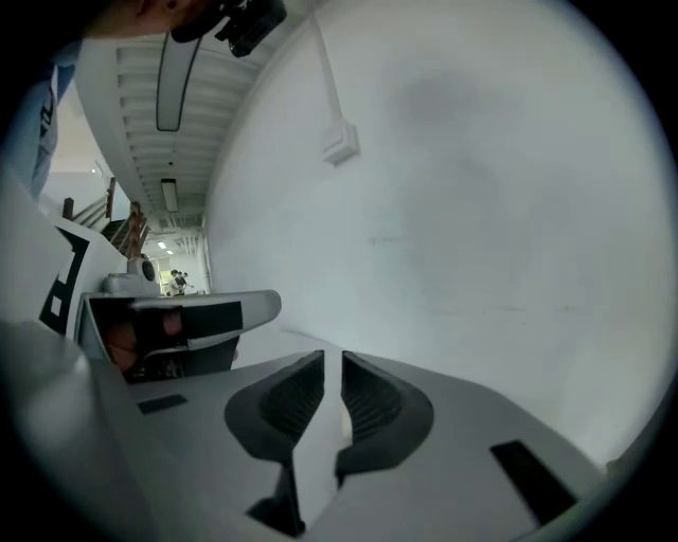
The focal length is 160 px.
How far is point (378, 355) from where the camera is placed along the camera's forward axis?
0.397 metres

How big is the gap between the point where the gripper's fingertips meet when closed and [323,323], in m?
0.444

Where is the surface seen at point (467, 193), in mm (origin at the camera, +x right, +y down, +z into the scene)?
(226, -135, 220)

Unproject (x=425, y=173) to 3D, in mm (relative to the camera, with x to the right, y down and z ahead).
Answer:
(168, -187, 259)

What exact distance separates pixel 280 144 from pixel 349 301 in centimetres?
68.2

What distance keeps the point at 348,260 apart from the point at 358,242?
5.8 cm

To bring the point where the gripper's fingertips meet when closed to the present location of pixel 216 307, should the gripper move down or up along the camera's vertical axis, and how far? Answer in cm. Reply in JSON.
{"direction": "up", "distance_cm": 2.6}

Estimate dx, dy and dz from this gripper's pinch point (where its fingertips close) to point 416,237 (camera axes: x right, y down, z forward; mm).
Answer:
(163, -117, 191)

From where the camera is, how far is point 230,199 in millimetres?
1100

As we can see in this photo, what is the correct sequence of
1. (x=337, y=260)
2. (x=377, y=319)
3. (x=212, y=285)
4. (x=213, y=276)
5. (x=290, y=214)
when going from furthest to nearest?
1. (x=212, y=285)
2. (x=213, y=276)
3. (x=290, y=214)
4. (x=337, y=260)
5. (x=377, y=319)

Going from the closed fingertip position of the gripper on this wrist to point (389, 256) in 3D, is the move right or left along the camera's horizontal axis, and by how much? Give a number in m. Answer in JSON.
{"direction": "right", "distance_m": 0.119}

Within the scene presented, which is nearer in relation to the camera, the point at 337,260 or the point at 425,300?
the point at 425,300

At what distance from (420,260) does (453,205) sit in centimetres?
12.3

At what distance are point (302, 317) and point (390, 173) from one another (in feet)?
1.832

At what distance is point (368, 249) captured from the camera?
37.5 cm

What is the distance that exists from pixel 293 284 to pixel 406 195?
19.34 inches

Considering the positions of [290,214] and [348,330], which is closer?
[348,330]

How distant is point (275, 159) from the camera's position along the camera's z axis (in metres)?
0.584

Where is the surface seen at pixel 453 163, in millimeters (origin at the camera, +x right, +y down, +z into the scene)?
(209, -193, 221)

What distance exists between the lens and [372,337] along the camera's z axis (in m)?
0.404

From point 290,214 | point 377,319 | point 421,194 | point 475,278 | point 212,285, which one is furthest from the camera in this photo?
point 212,285

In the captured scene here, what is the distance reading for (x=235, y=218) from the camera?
1.029 meters

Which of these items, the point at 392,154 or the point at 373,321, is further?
the point at 373,321

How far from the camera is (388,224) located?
1.089ft

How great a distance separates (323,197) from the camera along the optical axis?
1.444 ft

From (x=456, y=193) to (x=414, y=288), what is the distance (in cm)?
20.2

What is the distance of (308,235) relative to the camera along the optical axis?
51.0 cm
